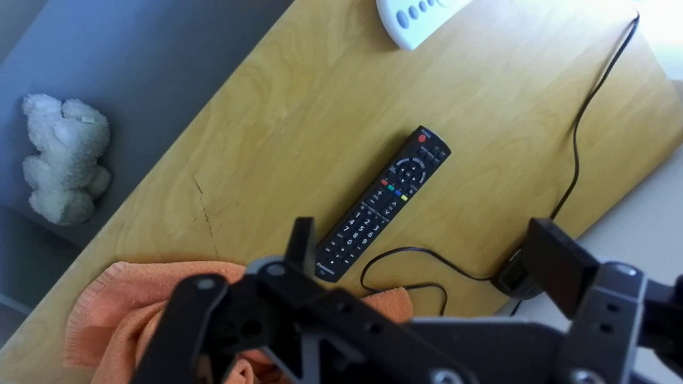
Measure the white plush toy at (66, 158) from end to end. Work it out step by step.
Physical size ≈ 17.5 cm
Edge pixels: (66, 101), (67, 225)
Size in the image = √((67 - 66)² + (225 - 101)²) = 124 px
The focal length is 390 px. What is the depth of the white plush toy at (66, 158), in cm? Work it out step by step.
Distance from the camera = focal length · physical size / size in the image = 390 · 17.5 / 124 = 55.0 cm
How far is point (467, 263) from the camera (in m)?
0.527
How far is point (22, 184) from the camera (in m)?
0.593
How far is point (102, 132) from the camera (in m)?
0.557
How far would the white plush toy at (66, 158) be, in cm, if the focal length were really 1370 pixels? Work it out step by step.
Distance from the camera = focal length · physical size / size in the image = 1370 · 17.5 / 124 = 193.3 cm
